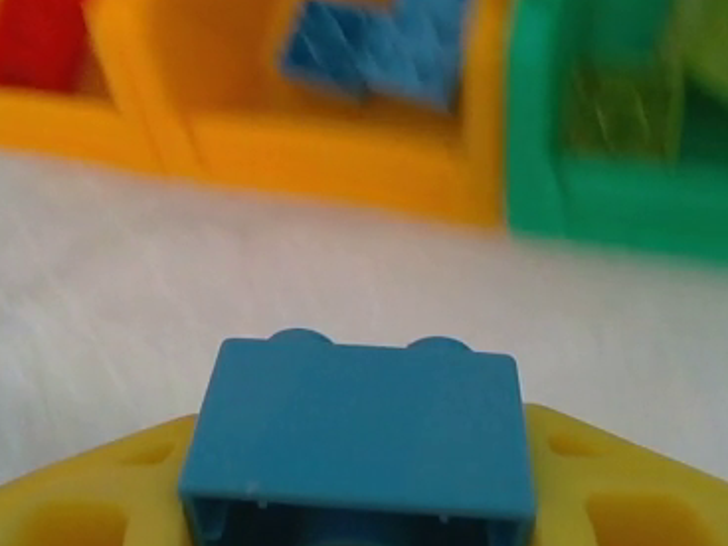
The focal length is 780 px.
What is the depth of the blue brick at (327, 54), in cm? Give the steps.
Physical size ≈ 3.1 cm
Endpoints: (320, 87), (340, 3)
Size in the image = √((340 − 320)² + (87 − 3)²) = 86 px
Depth = focal length × physical size ÷ size in the image = 780 × 3.1 ÷ 86 = 28.1 cm
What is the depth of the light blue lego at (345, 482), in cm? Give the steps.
Physical size ≈ 2.9 cm
Endpoints: (179, 482), (531, 482)
Size in the image = 531 − 179 = 352 px
Depth = focal length × physical size ÷ size in the image = 780 × 2.9 ÷ 352 = 6.4 cm
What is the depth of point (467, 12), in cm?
26.0
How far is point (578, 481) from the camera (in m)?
0.071
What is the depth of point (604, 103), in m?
0.235
